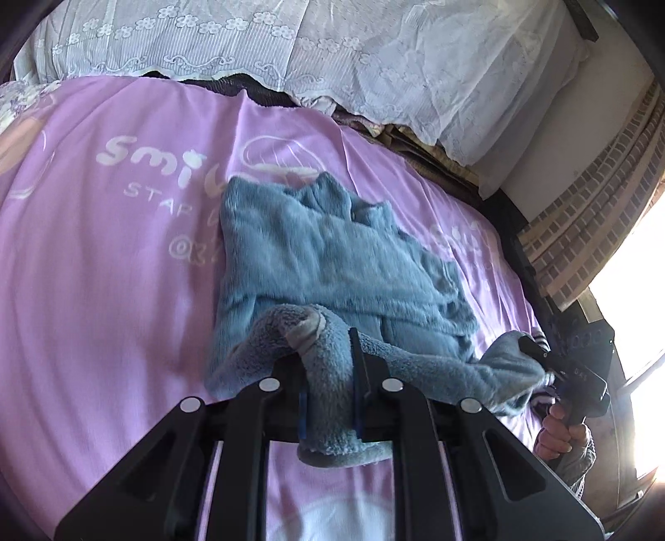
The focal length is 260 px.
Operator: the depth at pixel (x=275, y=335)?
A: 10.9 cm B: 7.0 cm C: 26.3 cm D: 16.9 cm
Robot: A
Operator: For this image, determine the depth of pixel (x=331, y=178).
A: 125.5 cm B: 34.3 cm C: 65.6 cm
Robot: B
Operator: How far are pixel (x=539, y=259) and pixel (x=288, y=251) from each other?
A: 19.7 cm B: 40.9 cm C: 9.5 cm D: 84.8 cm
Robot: D
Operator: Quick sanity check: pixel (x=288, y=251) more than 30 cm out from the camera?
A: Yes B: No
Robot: B
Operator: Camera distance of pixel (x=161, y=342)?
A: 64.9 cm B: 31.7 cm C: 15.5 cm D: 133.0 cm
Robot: C
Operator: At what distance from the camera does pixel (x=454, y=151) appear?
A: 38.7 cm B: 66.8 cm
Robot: B
